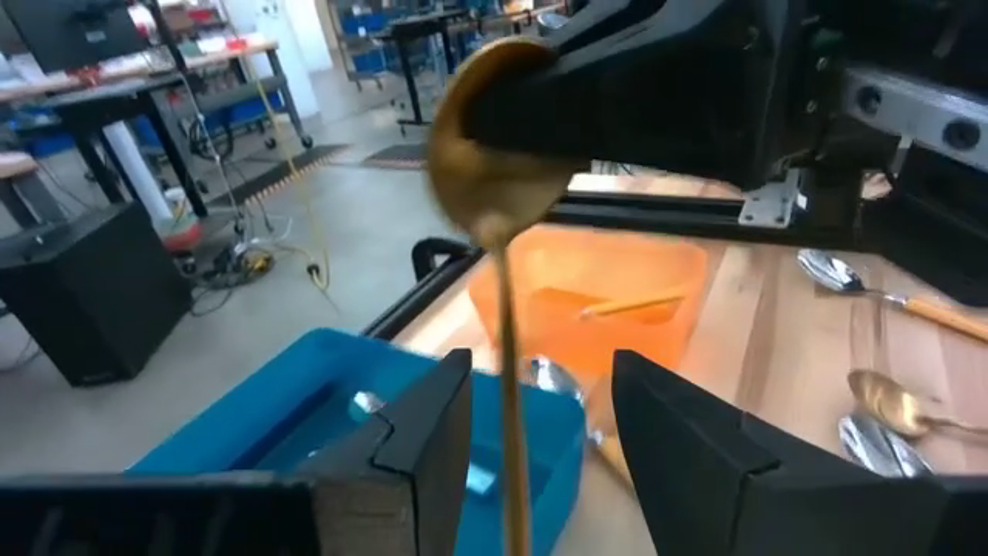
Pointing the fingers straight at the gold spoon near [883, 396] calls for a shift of 9.7 inches right and 5.1 inches down.
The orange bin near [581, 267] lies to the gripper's right.
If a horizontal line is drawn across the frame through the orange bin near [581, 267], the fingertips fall below it.
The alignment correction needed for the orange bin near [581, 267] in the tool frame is 2.9 inches right and 4.3 inches down.
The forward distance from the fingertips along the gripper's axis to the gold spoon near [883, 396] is 7.4 inches.
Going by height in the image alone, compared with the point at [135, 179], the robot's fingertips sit lower.
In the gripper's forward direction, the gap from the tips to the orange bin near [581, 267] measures 15.8 inches.
